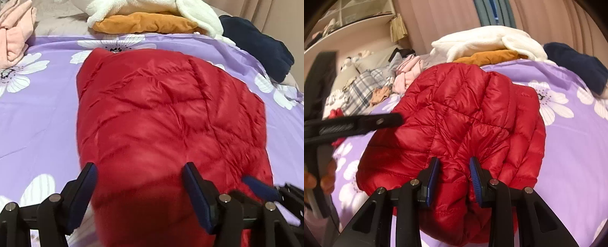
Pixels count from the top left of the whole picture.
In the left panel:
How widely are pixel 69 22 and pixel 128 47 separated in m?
0.231

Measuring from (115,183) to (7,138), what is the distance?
0.251 metres

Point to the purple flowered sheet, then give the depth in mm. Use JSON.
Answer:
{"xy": [8, 119], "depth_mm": 231}

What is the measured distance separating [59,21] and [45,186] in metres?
0.516

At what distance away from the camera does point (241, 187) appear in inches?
6.44

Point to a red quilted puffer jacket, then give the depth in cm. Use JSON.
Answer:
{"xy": [163, 114], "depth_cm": 13.9}

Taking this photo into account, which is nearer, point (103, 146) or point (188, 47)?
point (103, 146)

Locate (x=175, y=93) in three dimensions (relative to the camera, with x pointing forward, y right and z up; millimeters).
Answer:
(146, 21, 27)

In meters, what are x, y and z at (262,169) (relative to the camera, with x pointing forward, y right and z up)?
(0.171, 0.142, -0.058)

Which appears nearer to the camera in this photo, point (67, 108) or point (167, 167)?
point (167, 167)

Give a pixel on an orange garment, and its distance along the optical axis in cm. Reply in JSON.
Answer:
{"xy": [144, 23], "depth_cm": 39.7}

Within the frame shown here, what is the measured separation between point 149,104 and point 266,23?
1643mm

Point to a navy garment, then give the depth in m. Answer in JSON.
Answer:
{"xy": [258, 45], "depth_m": 0.445}

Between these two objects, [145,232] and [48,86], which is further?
[48,86]

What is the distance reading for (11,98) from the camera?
263mm

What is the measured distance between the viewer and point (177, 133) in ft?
0.445

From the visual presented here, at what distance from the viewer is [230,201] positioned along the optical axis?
0.238ft

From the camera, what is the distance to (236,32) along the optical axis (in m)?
0.469

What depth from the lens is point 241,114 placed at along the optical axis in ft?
0.507

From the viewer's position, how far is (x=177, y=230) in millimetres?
97

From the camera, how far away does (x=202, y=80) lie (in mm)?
148
